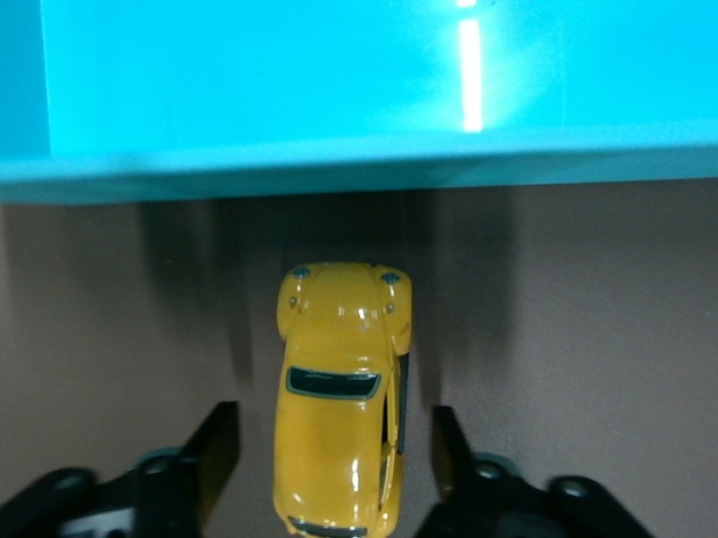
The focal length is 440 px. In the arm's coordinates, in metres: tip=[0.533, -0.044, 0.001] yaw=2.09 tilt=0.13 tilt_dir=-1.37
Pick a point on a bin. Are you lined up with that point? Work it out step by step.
Bin: at (337, 101)
Spot straight below the gripper: (335, 438)
Offset right in the picture: about 0.002 m
Offset up in the picture: about 0.127 m
Picture right, in the arm's axes = (cos(yaw), sin(yaw)) = (cos(2.09), sin(2.09)) = (-0.496, 0.868)
Picture up, in the arm's axes = (-sin(yaw), cos(yaw)) = (-0.868, -0.496)
Move = offset right * picture right + offset up * picture up = 0.002 * (-0.496, 0.868) + 0.127 * (-0.868, -0.496) = (-0.111, -0.061) m
New position = tip + move = (0.533, -0.044) + (-0.111, -0.061) = (0.422, -0.105) m
Length of the move = sqrt((-0.111)^2 + (-0.061)^2) = 0.127 m
Lined up (within 0.02 m)? 0.127 >= 0.02, so no
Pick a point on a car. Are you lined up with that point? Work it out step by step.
Car: at (340, 393)
Spot straight below the gripper: (335, 438)
Offset right in the picture: about 0.006 m
Offset up in the picture: about 0.025 m
Picture right, in the arm's axes = (cos(yaw), sin(yaw)) = (cos(2.09), sin(2.09)) = (-0.496, 0.868)
Picture up, in the arm's axes = (-sin(yaw), cos(yaw)) = (-0.868, -0.496)
Move = offset right * picture right + offset up * picture up = 0.006 * (-0.496, 0.868) + 0.025 * (-0.868, -0.496) = (-0.025, -0.007) m
New position = tip + move = (0.533, -0.044) + (-0.025, -0.007) = (0.508, -0.051) m
Length of the move = sqrt((-0.025)^2 + (-0.007)^2) = 0.026 m
Lined up (within 0.02 m)? 0.026 >= 0.02, so no
